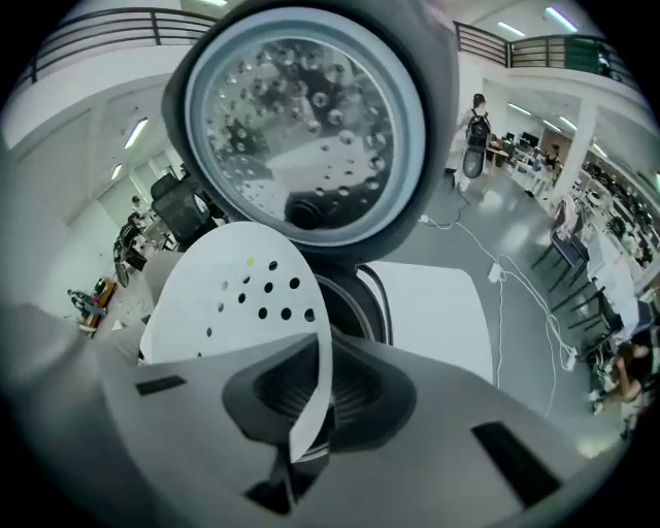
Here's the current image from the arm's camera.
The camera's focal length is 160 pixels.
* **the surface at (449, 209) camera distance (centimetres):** 166.7
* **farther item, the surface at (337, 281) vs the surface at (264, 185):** surface at (337, 281)
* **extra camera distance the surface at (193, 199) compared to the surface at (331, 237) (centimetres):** 111.6
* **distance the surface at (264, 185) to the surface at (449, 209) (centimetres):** 228.3
